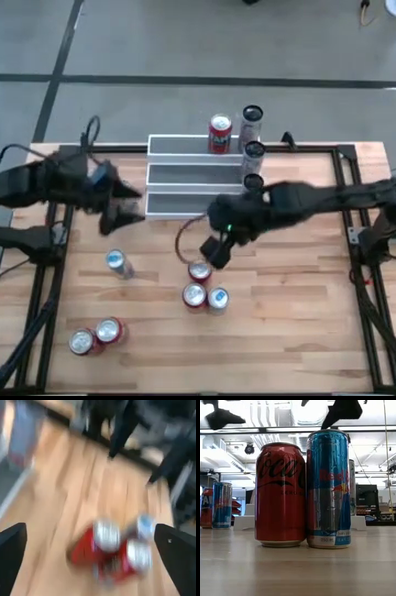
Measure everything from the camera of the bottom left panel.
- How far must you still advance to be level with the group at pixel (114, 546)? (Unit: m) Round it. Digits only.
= 0.18
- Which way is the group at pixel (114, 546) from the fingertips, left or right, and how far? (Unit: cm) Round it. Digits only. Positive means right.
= 6
